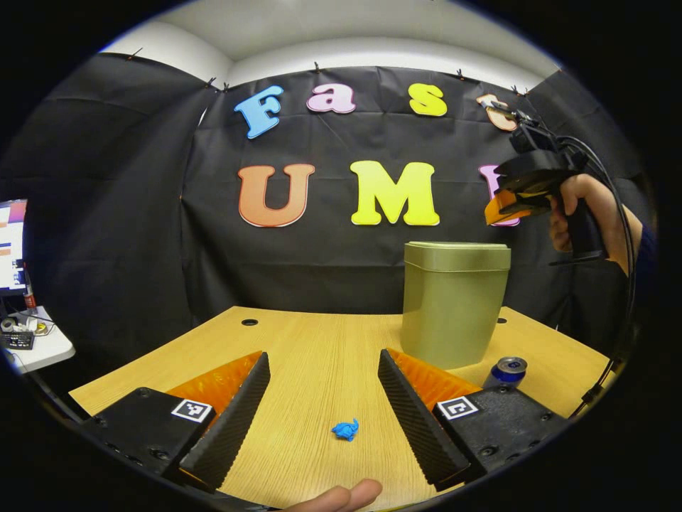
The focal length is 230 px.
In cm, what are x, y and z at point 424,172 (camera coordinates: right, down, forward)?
(33.8, -37.9, 81.3)

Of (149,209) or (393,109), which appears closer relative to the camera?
(149,209)

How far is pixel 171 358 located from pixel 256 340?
221mm

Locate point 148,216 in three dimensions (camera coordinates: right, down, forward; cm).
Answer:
(-73.0, -18.0, 62.4)

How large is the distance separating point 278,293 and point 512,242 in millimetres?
959

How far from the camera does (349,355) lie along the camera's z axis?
1.494ft

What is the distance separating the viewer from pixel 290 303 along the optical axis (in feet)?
2.538

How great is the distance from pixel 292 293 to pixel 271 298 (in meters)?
0.082

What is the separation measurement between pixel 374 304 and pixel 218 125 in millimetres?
1159

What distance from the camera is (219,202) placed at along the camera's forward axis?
0.777 m

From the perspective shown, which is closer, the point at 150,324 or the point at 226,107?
the point at 150,324

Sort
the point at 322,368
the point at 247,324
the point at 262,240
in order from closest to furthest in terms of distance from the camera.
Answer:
1. the point at 322,368
2. the point at 247,324
3. the point at 262,240

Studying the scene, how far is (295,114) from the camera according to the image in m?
0.811

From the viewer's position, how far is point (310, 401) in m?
0.295

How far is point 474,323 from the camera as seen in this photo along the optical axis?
1.165 feet

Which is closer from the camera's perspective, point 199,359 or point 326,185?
point 199,359

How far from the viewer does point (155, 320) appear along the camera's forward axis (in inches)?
24.60

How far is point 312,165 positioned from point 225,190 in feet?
1.185

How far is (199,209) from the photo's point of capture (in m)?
0.766

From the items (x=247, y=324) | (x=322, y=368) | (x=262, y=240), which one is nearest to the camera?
(x=322, y=368)

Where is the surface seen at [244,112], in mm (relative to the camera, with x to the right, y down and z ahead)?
(-455, -802, 826)

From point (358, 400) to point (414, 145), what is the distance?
983mm

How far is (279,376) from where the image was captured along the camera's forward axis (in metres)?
0.361
